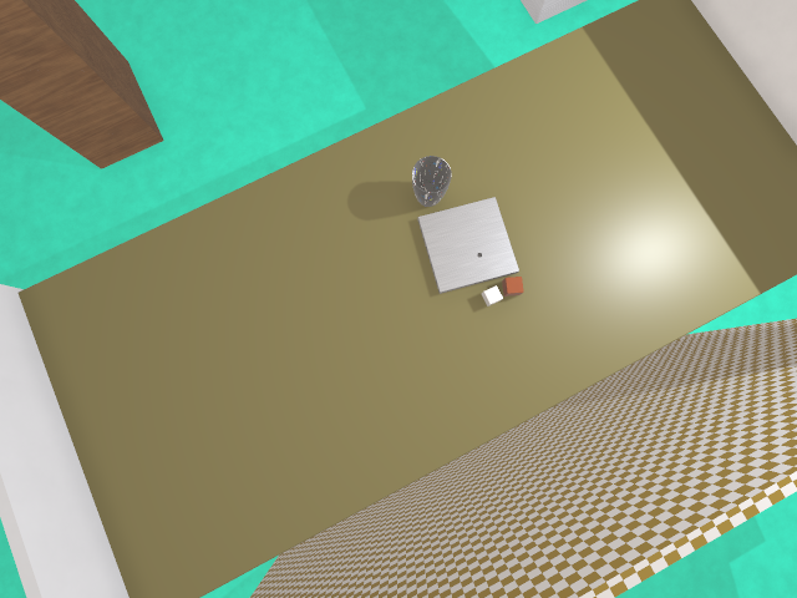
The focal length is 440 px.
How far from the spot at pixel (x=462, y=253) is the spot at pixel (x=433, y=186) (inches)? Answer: 6.2
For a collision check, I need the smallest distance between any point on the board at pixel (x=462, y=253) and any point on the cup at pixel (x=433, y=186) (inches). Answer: 0.6
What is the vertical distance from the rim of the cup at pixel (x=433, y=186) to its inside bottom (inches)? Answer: 3.6
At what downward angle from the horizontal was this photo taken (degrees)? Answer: 80
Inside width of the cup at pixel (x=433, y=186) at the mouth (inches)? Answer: 2.8
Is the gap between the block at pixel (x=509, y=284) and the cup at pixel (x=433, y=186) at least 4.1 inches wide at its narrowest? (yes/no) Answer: yes
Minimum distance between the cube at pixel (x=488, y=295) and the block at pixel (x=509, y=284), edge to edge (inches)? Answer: 0.4
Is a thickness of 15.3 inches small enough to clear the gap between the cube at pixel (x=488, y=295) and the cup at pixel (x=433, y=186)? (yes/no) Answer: no
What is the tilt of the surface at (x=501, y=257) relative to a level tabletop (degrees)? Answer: 0
